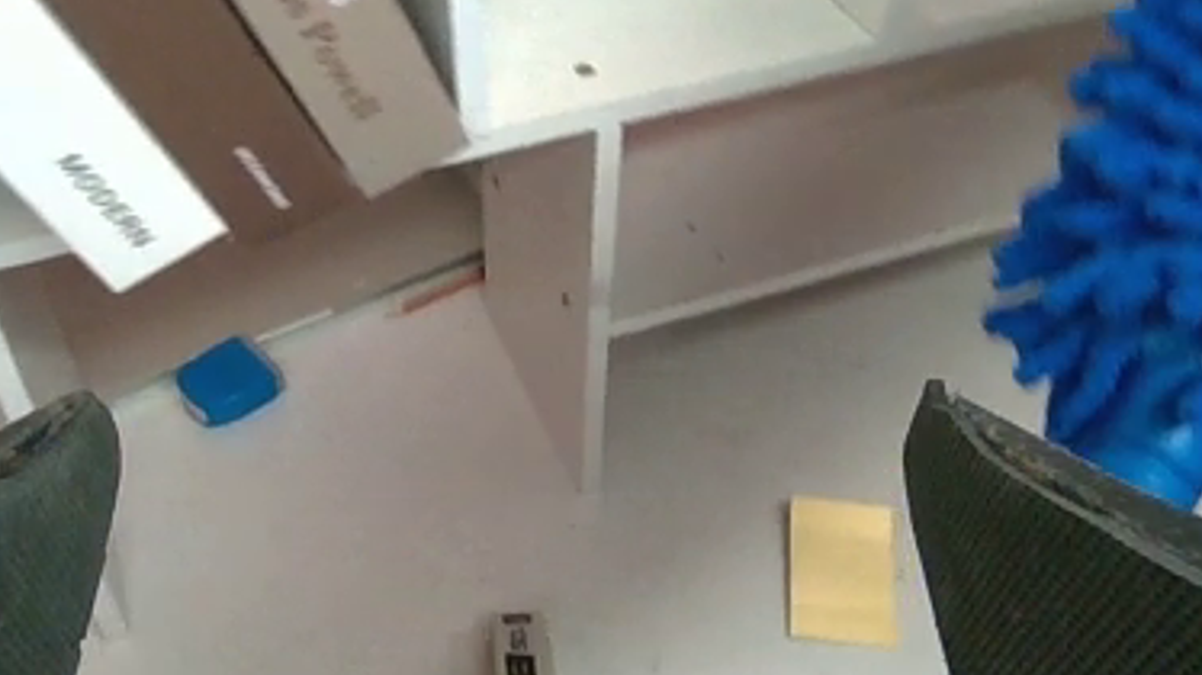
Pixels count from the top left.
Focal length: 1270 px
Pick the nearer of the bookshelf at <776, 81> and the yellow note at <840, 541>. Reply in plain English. Comparing the bookshelf at <776, 81> and the yellow note at <840, 541>, the smaller distance from the camera belongs to the bookshelf.
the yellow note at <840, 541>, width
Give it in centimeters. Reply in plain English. Side to side, the width of the yellow note at <840, 541> is about 5.1 cm.
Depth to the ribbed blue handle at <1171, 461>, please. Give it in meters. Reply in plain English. From where the picture was taken, the ribbed blue handle at <1171, 461> is about 0.235 m away.
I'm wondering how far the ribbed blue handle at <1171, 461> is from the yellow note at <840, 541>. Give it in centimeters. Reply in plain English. Going straight from the yellow note at <840, 541> to the ribbed blue handle at <1171, 461> covers 41.2 cm.
